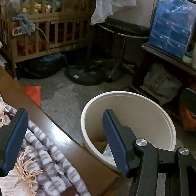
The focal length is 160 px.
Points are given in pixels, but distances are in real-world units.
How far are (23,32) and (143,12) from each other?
0.914 metres

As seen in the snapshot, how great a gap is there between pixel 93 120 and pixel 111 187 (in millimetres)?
234

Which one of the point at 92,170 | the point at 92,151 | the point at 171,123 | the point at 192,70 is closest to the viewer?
the point at 92,170

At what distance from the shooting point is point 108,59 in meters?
1.528

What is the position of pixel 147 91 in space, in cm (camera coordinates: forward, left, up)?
(110.8, -36.6, 4.0)

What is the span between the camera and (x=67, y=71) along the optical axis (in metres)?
1.334

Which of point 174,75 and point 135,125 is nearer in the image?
point 135,125

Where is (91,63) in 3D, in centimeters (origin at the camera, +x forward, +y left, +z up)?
(144.5, 5.6, 32.7)

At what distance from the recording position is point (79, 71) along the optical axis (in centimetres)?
133.9

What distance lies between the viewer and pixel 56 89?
116.4 cm

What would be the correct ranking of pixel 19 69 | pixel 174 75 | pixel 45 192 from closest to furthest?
1. pixel 45 192
2. pixel 174 75
3. pixel 19 69

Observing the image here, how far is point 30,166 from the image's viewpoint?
0.795 ft

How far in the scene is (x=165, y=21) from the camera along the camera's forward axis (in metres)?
0.849

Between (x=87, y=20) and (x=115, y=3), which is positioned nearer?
(x=115, y=3)

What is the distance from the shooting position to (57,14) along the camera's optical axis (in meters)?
1.021

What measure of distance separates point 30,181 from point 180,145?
0.946 meters

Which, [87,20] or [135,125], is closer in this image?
[135,125]

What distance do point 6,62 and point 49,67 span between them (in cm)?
35.2

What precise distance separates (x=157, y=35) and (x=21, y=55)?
972 millimetres

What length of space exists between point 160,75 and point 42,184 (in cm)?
100.8

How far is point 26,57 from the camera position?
40.26 inches

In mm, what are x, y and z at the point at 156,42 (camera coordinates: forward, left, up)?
(932, -406, 349)

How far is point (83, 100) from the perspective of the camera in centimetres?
112.3
